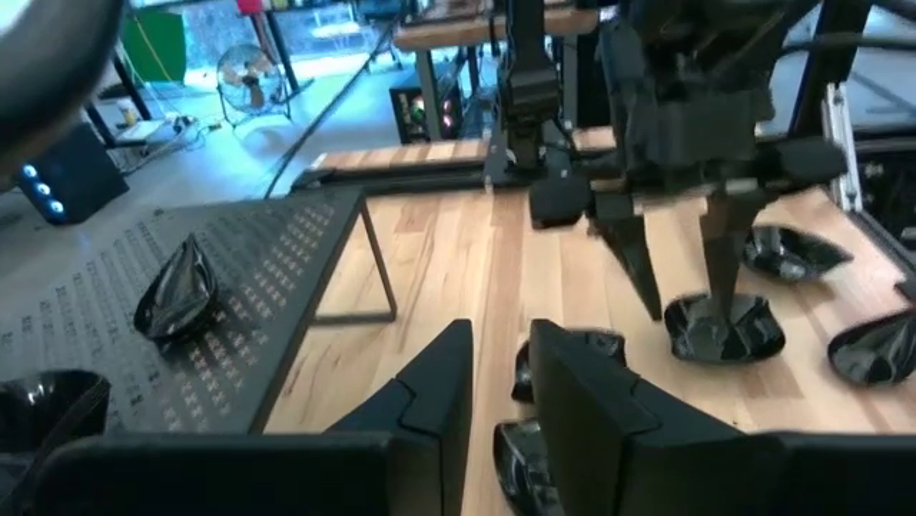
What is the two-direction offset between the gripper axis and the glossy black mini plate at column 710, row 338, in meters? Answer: Move the gripper 0.197 m to the right and 0.136 m down.
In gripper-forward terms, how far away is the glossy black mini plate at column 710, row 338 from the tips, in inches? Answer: Roughly 9.6 in ahead of the tips.
